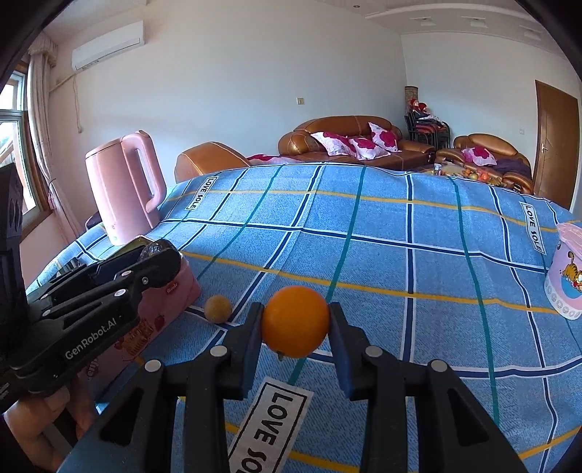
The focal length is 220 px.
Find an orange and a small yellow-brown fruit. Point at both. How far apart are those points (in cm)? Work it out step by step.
Orange: at (295, 316), depth ~ 10.3 cm
Small yellow-brown fruit: at (217, 307), depth ~ 18.6 cm
Offset in the image plane ~ 7.2 cm
Depth offset = 18.6 - 10.3 = 8.3 cm
Straight-line distance = sqrt(offset in the image plane**2 + depth offset**2) = sqrt(7.2**2 + 8.3**2) = 11.0 cm
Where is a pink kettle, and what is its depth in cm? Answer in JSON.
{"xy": [126, 201], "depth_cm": 34.4}
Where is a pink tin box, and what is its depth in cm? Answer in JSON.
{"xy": [160, 306], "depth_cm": 18.3}
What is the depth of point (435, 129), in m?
2.587
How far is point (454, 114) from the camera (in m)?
2.498
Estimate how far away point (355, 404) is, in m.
0.117
